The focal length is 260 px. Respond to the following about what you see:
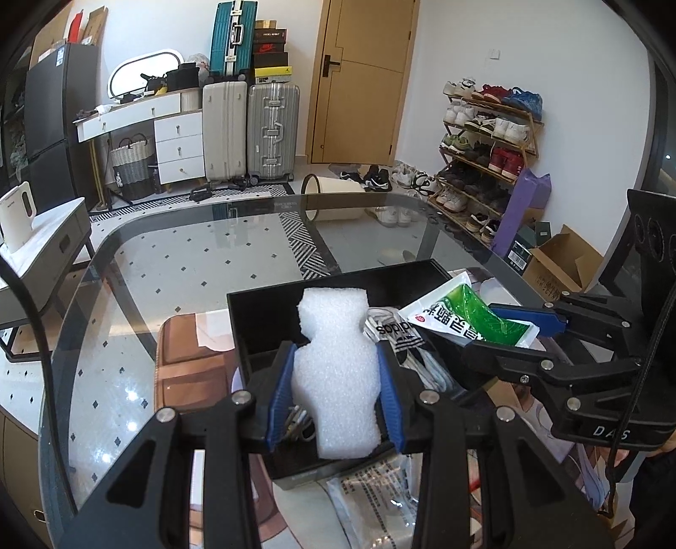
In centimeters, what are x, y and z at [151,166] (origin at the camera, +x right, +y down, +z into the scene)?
(-129.5, -80.4, 134.5)

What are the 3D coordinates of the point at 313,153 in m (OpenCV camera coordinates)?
(-0.211, -1.170, 2.168)

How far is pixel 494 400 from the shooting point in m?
0.191

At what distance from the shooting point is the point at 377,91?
191.8 centimetres

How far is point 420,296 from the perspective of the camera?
0.237m

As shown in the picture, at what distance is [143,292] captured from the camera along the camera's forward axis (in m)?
0.248

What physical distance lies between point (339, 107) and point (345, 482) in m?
2.458

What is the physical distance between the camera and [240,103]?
50.42 inches

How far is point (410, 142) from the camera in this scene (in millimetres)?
2176

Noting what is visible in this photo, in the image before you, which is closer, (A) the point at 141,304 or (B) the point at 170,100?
(A) the point at 141,304

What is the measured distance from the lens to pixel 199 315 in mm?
232

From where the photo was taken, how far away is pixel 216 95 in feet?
3.883

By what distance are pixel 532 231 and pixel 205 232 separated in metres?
1.427

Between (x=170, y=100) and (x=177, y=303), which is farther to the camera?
(x=170, y=100)

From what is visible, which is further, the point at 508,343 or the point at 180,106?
the point at 180,106

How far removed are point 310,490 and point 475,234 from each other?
1.699m

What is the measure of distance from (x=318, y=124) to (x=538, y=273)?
2.031 meters

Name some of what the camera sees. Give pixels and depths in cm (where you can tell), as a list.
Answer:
- black bin (296, 296)
- printed plastic bag (376, 494): 11.1 cm
- glass table (190, 262)
